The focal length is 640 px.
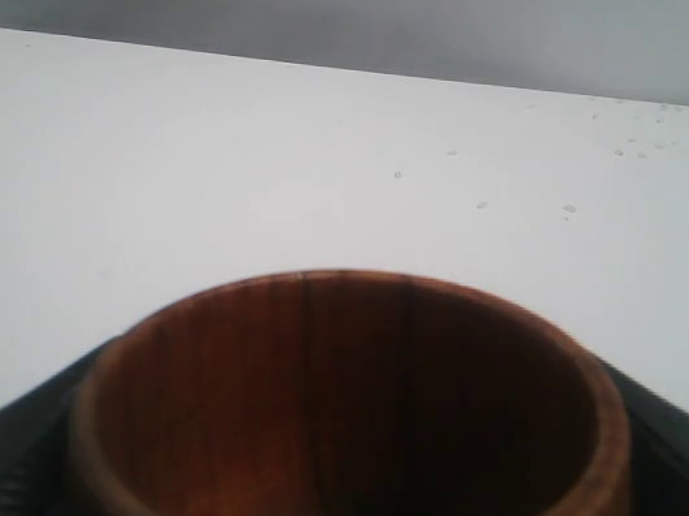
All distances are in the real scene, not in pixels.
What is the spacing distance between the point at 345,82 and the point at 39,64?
0.564 ft

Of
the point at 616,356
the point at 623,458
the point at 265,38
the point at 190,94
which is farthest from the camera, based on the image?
the point at 265,38

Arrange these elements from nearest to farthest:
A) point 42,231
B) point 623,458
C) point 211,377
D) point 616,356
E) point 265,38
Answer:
point 623,458
point 211,377
point 616,356
point 42,231
point 265,38

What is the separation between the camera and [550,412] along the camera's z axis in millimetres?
101

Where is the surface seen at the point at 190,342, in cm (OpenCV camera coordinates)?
(-2.6, 1.4, 10.7)

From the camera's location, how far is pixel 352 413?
0.121m

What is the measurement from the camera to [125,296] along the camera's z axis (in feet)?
0.694

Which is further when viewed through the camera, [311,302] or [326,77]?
[326,77]

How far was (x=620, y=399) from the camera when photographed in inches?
3.47

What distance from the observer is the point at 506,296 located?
0.226 meters

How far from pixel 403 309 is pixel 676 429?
4.7 cm

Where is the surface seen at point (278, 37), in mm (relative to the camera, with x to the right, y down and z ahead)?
(-46, -152, 439)

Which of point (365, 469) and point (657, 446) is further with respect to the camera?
point (365, 469)

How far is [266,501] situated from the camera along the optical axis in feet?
0.384

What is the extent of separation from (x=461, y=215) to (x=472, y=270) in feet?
0.119

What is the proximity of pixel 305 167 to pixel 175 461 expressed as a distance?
19.9cm

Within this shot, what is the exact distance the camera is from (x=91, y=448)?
0.076m

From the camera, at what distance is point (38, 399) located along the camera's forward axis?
0.292 feet

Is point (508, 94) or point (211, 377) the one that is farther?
point (508, 94)

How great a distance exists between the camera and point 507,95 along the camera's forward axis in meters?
0.370

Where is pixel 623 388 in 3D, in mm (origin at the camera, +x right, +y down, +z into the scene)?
(40, 19, 93)

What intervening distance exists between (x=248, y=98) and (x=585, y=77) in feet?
0.699

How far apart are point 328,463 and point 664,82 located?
36.4 cm
